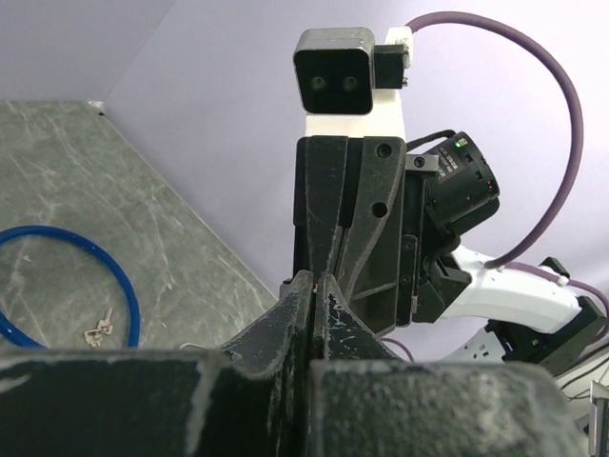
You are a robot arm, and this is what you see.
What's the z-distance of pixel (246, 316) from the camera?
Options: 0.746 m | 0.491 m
0.746 m
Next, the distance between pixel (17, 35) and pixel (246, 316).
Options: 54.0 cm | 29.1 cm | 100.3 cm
54.0 cm
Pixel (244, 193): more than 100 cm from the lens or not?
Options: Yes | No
No
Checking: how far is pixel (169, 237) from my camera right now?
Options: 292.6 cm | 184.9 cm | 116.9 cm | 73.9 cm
73.9 cm
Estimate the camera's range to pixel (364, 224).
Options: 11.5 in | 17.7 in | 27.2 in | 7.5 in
7.5 in
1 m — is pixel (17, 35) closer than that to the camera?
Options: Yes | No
Yes
